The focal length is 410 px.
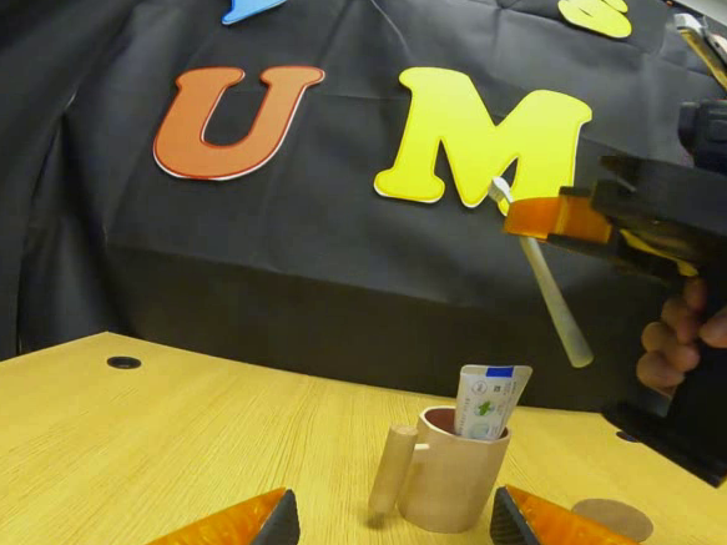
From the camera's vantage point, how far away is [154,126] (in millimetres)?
609

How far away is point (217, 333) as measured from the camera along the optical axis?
579 millimetres

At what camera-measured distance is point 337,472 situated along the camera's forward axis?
0.300 m

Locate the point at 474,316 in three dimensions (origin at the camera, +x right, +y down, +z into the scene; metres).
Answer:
(0.160, 0.070, 0.551)

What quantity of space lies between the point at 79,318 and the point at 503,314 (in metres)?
0.722

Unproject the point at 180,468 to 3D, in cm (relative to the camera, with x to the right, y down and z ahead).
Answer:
(-15.1, 16.6, 25.0)

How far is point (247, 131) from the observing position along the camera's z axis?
1.982ft

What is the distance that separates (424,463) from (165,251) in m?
0.527

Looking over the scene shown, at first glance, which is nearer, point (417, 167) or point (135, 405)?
point (135, 405)

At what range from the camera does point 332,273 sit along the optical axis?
22.05 inches

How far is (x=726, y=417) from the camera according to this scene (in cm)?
9.6

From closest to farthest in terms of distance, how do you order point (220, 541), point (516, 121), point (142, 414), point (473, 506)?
point (220, 541)
point (473, 506)
point (142, 414)
point (516, 121)

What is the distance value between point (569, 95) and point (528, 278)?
391 millimetres

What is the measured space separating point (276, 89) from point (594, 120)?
1.798 feet

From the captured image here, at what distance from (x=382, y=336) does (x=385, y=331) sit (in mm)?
10

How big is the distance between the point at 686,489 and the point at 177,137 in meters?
0.969

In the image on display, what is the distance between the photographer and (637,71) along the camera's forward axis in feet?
1.862

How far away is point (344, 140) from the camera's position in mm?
590

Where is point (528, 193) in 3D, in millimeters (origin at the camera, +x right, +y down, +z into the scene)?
(243, -142, 551)

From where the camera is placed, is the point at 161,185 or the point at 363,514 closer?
the point at 363,514

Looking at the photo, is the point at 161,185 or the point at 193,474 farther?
the point at 161,185

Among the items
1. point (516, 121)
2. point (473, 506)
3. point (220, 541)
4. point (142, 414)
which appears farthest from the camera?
point (516, 121)

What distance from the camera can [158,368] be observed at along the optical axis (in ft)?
1.535
